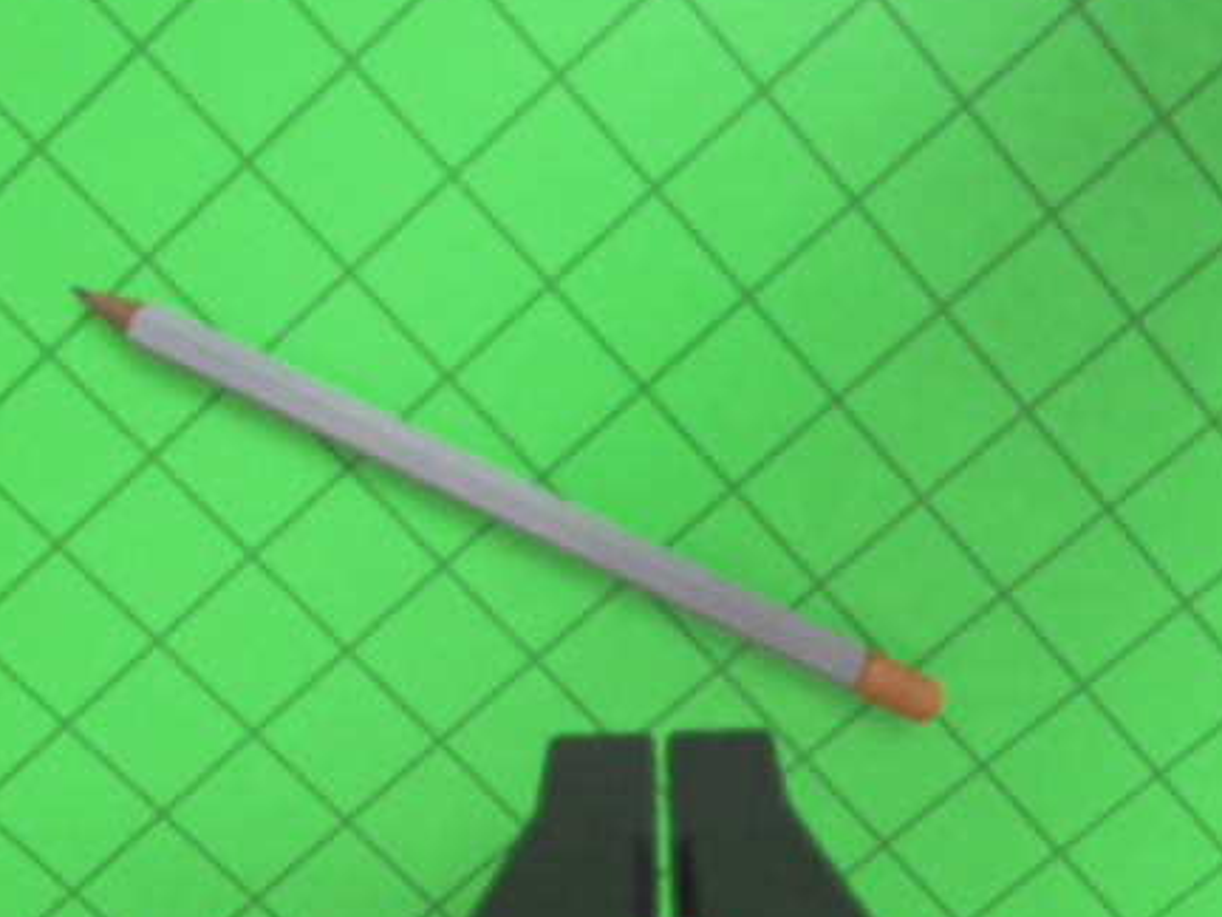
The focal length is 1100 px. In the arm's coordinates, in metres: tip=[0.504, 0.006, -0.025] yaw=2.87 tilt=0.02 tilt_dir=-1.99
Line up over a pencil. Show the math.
Pencil: at (516, 502)
Spot straight below the gripper: (655, 591)
Offset right in the image ≈ -0.019 m
Offset up in the image ≈ 0.016 m
Image right, in the arm's axes = (cos(yaw), sin(yaw)) = (cos(2.87), sin(2.87)) = (-0.963, 0.268)
Image up, in the arm's axes = (-sin(yaw), cos(yaw)) = (-0.268, -0.963)
Move = offset right × image right + offset up × image up = -0.019 × (-0.963, 0.268) + 0.016 × (-0.268, -0.963) = (0.014, -0.021) m
Goal = tip + move = (0.504, 0.006) + (0.014, -0.021) = (0.518, -0.015) m
Length of the move = √(0.014² + (-0.021)²) = 0.025 m
Lined up already (within 0.02 m)? 0.025 ≥ 0.02, so no
